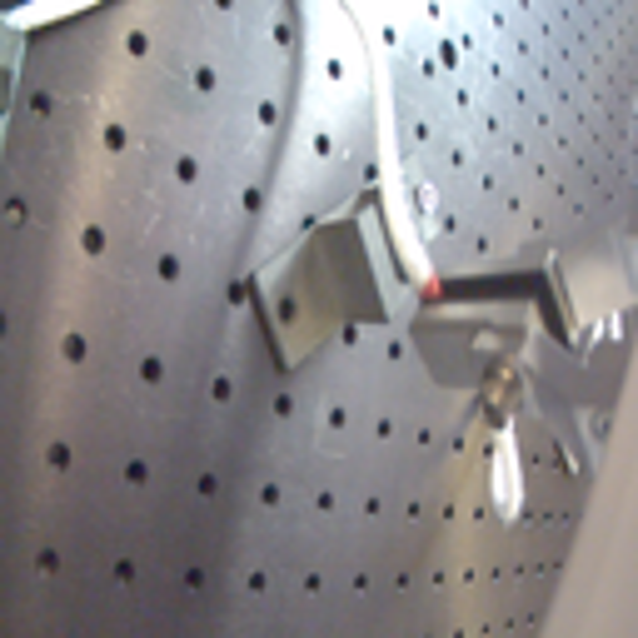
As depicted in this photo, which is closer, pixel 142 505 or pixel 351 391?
pixel 142 505

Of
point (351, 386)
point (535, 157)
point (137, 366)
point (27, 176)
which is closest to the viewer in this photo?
point (27, 176)

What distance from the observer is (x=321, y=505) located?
0.670 feet

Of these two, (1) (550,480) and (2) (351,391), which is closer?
(2) (351,391)

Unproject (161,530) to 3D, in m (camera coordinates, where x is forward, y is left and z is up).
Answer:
(0.157, 0.052, -0.050)

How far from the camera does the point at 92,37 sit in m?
0.141

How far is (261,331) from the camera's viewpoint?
0.586 feet

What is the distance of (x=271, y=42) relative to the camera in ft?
0.585

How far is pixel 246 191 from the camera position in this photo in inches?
7.25

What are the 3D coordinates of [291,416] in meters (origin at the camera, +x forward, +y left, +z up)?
(0.186, 0.011, -0.025)

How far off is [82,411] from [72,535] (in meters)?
0.029

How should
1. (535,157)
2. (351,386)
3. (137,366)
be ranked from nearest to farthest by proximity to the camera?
(137,366), (351,386), (535,157)

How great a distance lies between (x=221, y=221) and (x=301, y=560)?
3.84 inches

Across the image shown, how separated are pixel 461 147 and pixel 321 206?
0.088 m

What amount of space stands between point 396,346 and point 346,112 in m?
0.076

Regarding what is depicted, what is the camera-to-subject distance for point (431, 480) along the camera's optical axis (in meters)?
0.230

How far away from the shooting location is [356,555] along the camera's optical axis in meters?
0.205

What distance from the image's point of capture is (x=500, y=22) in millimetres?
265

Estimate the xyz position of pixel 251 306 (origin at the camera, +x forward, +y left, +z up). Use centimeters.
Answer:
(17.6, 2.4, 0.4)

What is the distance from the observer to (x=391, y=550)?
0.216 m

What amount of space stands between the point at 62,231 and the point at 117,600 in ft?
0.285

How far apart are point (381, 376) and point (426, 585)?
0.082 meters

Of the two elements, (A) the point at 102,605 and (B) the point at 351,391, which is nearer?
(A) the point at 102,605
